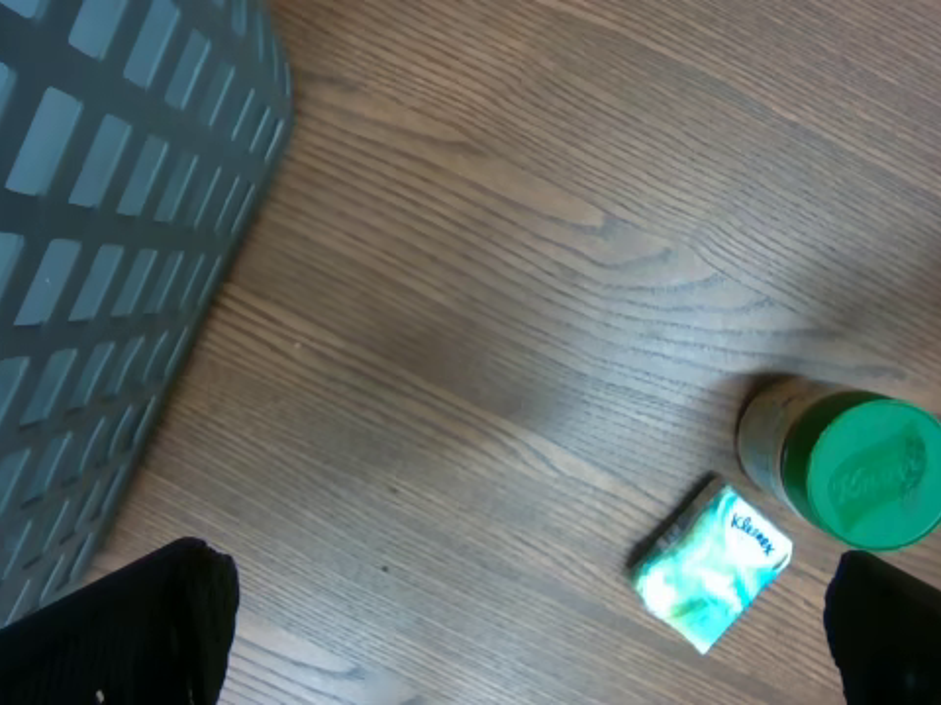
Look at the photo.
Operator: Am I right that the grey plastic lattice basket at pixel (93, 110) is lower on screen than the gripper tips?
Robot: nope
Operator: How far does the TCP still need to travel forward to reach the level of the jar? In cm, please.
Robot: 14.8 cm
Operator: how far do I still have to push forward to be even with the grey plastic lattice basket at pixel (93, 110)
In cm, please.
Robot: 10.1 cm
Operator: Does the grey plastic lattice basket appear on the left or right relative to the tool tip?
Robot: left
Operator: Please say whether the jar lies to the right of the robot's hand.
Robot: yep
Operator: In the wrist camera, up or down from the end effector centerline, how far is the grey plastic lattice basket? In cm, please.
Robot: up 5.7 cm
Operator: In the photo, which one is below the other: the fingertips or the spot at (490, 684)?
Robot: the spot at (490, 684)
